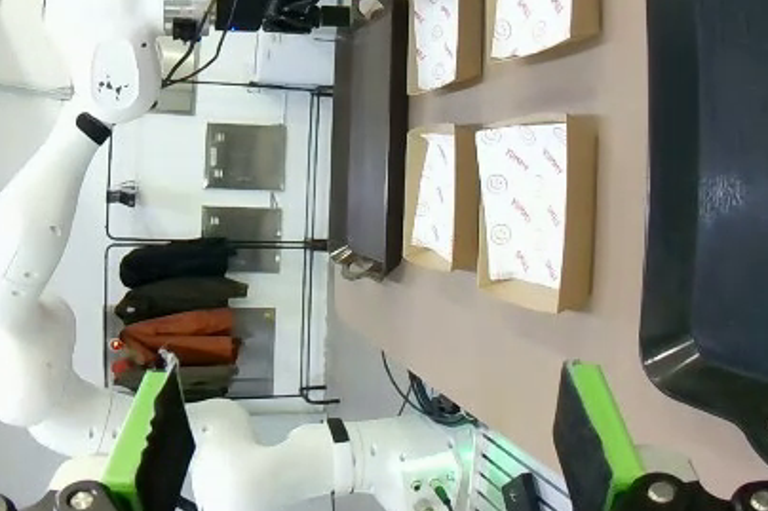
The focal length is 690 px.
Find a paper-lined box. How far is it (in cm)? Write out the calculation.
Position in the image: (537, 164)
Edge pixels: (536, 116), (536, 310)
Size in pixels = 310 - 116 = 194 px
Actual size ~ 15.1 cm
Depth = focal length * actual size / size in pixels = 690 * 15.1 / 194 = 53.7 cm
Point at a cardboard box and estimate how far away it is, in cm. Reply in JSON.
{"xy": [571, 297], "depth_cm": 48.0}
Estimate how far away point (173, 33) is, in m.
0.685
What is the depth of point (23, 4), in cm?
385.5
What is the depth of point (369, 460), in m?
0.952
